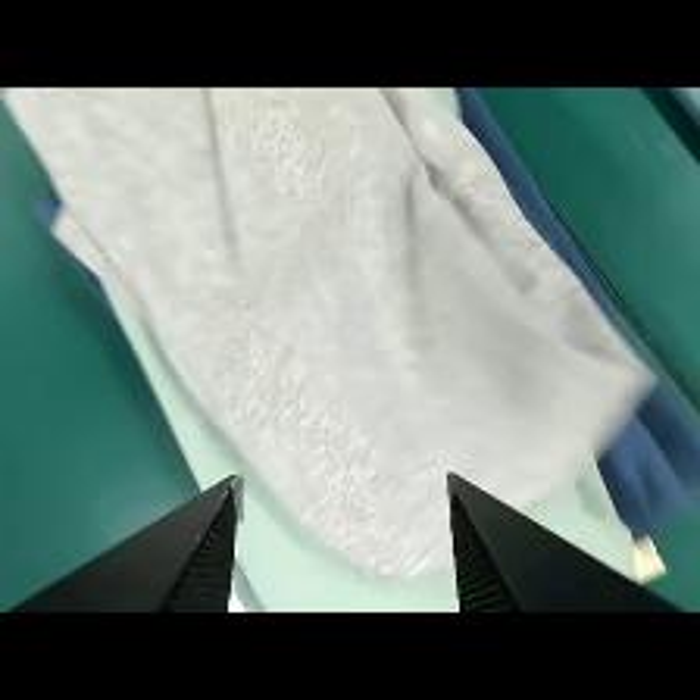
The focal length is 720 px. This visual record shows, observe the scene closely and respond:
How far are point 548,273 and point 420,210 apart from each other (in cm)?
8.0

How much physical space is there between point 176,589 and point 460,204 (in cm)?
34.1

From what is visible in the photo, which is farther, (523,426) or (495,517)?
(523,426)

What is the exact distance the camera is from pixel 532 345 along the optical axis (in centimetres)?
40.3

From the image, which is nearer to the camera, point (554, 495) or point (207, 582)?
point (207, 582)

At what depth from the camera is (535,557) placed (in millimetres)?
122

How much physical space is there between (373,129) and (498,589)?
1.113 feet

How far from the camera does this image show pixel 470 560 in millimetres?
151

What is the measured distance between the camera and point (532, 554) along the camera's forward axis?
0.123 metres

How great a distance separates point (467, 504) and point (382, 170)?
299 millimetres

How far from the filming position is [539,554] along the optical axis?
0.123m

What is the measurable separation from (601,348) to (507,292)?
0.060 metres

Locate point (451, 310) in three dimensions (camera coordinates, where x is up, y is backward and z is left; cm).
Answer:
(4.5, -41.4, -8.5)

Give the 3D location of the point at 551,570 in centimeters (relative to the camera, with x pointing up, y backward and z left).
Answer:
(-3.0, -11.7, -4.0)

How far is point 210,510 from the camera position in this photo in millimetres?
145

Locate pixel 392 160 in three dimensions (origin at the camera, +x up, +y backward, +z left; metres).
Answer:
(0.131, -0.411, -0.051)

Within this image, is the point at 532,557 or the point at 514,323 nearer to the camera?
the point at 532,557

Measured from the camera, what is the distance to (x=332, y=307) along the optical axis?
0.411 metres

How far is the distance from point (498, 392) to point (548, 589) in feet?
1.000

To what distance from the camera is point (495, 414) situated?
40.5cm

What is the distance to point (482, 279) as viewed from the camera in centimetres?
40.8
